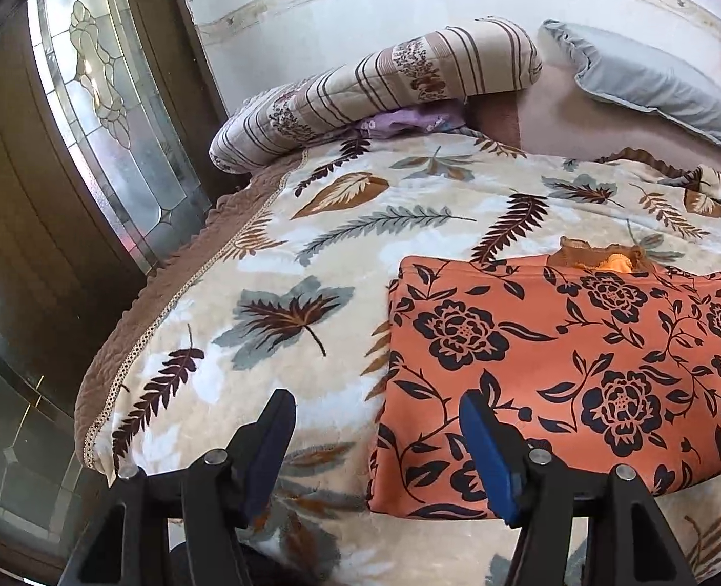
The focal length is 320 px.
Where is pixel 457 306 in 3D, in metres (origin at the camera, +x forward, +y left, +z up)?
(0.275, -0.088, -0.012)

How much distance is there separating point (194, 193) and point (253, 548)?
1.030 m

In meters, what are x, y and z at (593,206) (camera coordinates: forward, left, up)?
(0.369, -0.351, 0.139)

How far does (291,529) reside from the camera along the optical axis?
0.187 meters

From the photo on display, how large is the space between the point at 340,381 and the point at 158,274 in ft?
1.419

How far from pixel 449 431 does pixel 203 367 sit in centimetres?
26.2

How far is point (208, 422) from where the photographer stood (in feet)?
0.864

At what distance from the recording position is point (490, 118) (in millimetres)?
571

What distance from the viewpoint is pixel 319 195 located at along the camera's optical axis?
548mm

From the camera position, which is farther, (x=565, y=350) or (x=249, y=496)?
(x=565, y=350)

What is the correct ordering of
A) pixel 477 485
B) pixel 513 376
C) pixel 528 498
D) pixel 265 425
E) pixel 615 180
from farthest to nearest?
pixel 615 180 > pixel 513 376 > pixel 477 485 > pixel 265 425 > pixel 528 498

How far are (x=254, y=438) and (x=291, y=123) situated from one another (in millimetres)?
645

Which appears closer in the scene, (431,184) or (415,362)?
(415,362)

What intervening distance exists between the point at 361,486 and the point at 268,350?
0.165 m

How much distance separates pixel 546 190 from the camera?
437 millimetres

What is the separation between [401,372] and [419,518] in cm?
10.7

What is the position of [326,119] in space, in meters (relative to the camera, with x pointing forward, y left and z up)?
(0.572, 0.073, 0.356)

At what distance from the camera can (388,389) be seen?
219 millimetres

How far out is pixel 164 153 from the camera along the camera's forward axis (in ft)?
2.563

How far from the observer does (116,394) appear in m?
0.307

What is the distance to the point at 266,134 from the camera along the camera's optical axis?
0.605 meters

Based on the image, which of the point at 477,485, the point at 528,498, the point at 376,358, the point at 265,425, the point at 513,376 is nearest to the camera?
the point at 528,498

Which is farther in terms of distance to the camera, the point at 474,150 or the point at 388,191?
the point at 474,150
